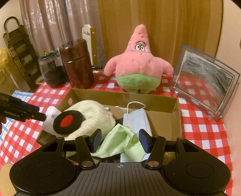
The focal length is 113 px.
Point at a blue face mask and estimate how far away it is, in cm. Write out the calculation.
Location: (136, 119)
Endpoints: (123, 123), (147, 117)
Apparent span = √((147 − 123)² + (123 − 117)²) = 25 px
True span ≈ 6.4 cm
Distance from the camera = focal length × true span ÷ apparent span = 113 × 6.4 ÷ 25 = 28.9 cm
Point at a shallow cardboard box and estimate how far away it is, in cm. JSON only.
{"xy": [165, 102], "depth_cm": 30.3}
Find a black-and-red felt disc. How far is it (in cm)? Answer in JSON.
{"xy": [67, 121], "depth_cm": 24.6}
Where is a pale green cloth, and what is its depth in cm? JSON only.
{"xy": [120, 140], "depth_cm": 20.0}
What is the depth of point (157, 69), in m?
0.336
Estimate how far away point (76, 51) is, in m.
0.339
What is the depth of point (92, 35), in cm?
78.1
